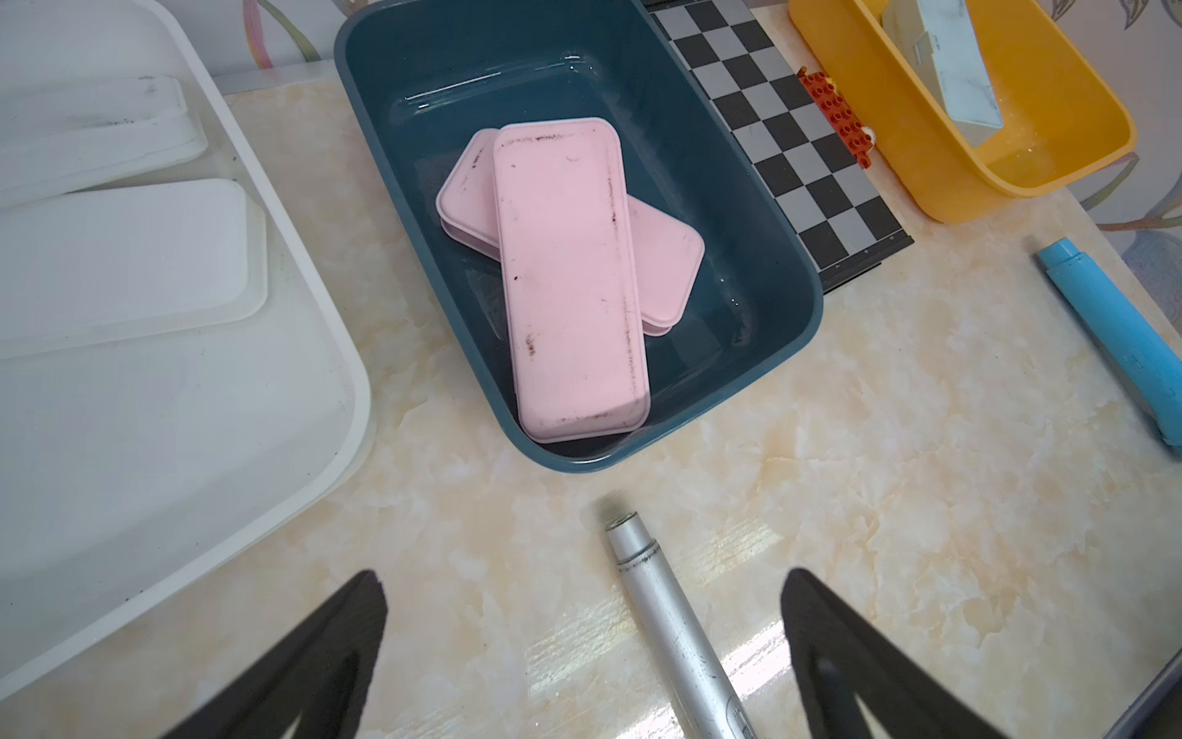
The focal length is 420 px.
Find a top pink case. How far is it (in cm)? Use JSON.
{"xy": [572, 303], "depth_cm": 27.2}
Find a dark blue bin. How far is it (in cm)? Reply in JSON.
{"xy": [449, 68], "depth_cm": 35.4}
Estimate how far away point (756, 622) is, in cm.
29.2
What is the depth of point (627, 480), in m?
0.305
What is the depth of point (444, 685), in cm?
24.9
